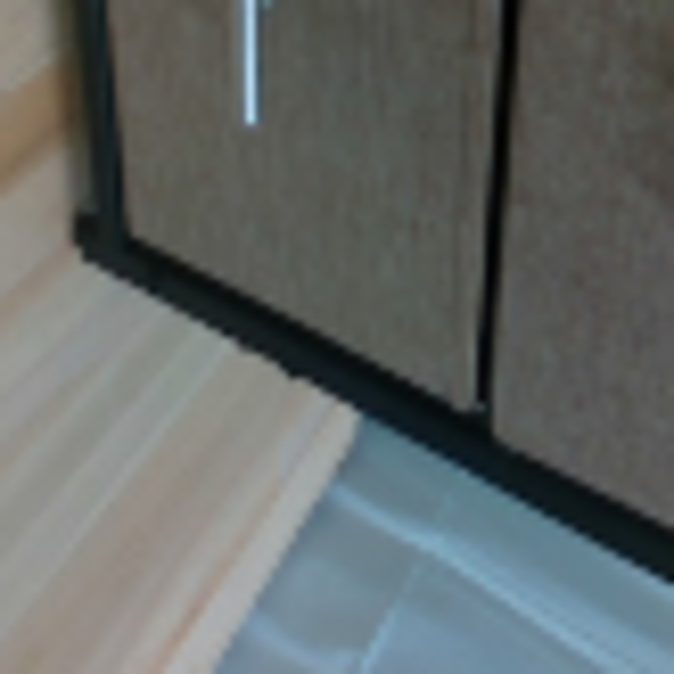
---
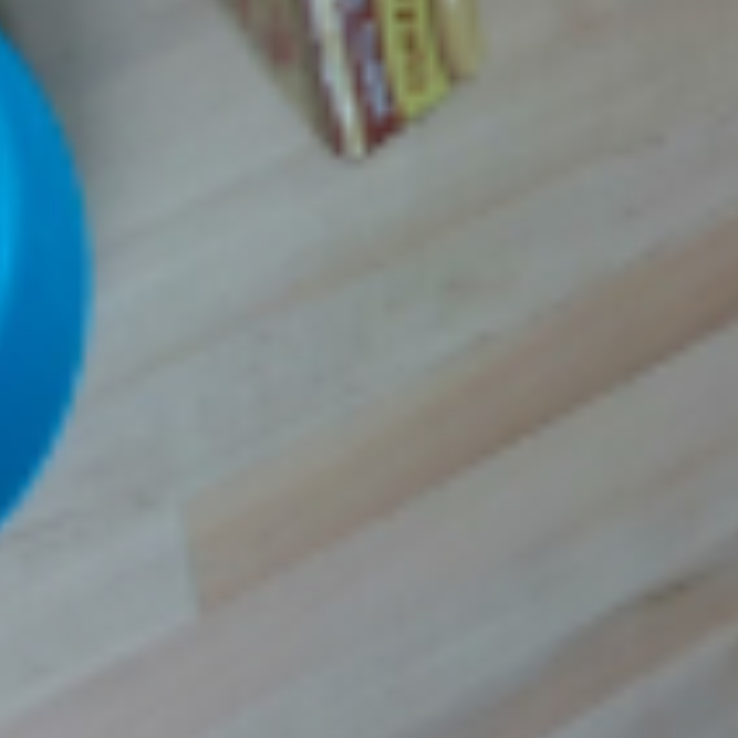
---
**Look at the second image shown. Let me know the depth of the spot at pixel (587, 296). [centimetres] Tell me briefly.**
Close to 48.4 centimeters.

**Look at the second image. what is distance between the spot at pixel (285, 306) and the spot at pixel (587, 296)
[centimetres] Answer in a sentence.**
I get 11.7 centimeters.

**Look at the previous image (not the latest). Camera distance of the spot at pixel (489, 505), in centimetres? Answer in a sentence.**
The depth is 99.1 centimeters.

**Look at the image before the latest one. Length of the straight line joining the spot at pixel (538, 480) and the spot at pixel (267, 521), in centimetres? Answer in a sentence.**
They're about 45.4 centimeters apart.

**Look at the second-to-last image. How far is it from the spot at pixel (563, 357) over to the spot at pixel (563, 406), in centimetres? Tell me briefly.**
1.8 centimeters or so.

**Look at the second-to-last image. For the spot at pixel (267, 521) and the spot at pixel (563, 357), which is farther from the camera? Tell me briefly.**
the spot at pixel (267, 521)

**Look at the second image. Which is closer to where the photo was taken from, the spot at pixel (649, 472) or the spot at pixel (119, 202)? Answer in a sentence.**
That would be the spot at pixel (119, 202).

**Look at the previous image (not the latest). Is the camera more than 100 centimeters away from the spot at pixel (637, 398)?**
No

